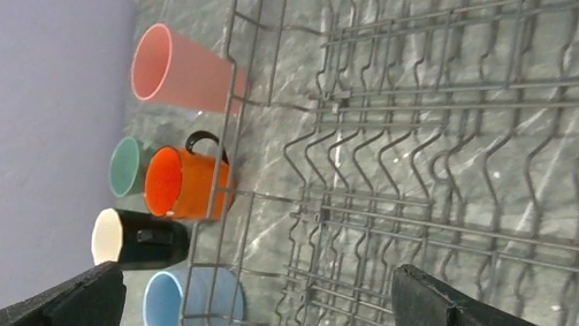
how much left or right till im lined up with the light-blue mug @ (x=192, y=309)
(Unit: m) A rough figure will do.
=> 0.09 m to the left.
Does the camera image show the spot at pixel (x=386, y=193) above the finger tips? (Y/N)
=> Y.
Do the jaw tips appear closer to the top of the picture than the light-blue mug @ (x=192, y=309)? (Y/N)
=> Y.
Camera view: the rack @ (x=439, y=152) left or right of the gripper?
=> Right.
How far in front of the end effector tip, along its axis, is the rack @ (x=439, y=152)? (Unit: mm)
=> 213 mm.
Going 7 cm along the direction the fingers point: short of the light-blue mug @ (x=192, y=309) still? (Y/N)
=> Y.
